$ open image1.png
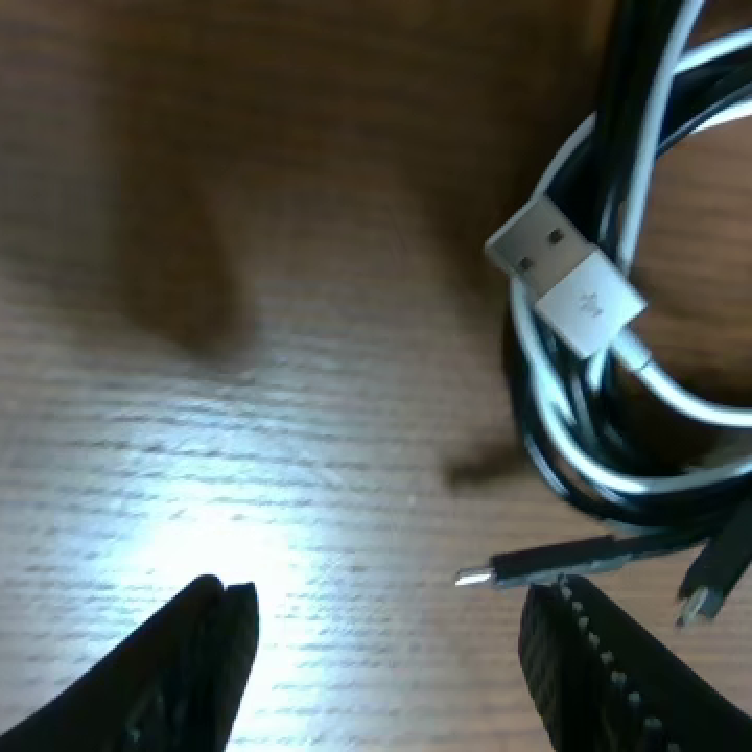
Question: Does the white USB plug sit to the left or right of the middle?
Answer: right

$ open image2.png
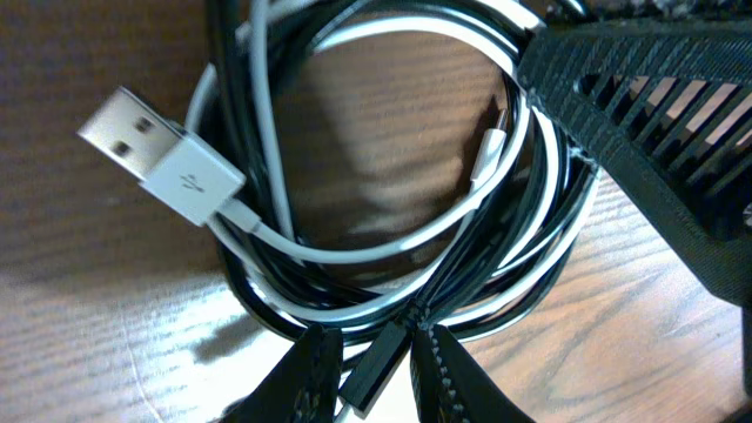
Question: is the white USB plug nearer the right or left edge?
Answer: left

